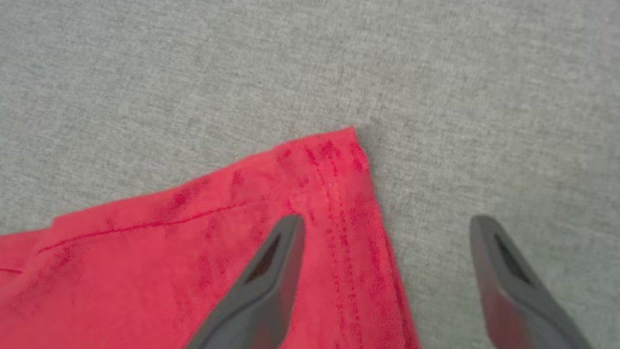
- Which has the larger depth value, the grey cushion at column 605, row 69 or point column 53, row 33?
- point column 53, row 33
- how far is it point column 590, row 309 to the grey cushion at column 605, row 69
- 3.1in
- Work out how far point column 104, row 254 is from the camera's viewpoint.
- 6.1in
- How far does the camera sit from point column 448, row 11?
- 5.8in
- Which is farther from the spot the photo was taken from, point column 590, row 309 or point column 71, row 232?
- point column 71, row 232
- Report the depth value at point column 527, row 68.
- 5.3in
